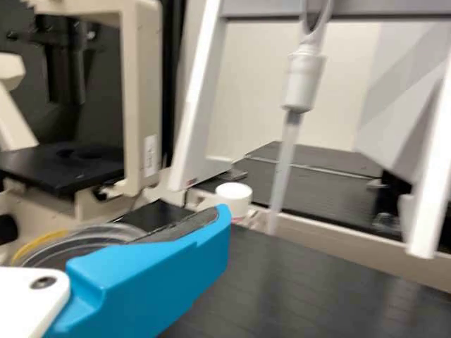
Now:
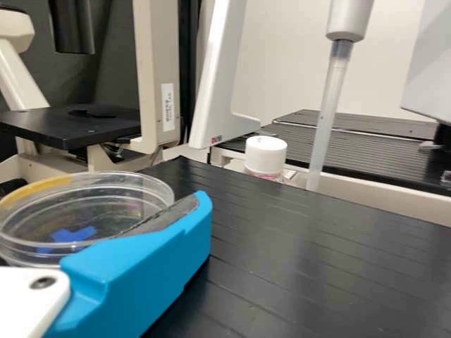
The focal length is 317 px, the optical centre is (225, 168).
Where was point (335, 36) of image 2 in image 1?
[289, 108]
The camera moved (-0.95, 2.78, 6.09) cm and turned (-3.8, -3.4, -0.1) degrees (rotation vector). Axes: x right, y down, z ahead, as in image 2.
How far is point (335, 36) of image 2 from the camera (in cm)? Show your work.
Match in image 1: (289, 108)
Lens distortion: small
Without the rotation = (289, 108) rotated by (3.8, 3.4, 0.1) degrees = (310, 85)
Shift in y = 85 - 36 = 49 px
Pixels from centre = 85 - 168 = -83 px
Depth = (focal length * move down - pixels from centre * move ahead) / shift = (317 * 2.78 - (-83) * 6.09) / 49 = (881.26 - (-505.47)) / 49 = 1386.73 / 49 = 28.3 cm
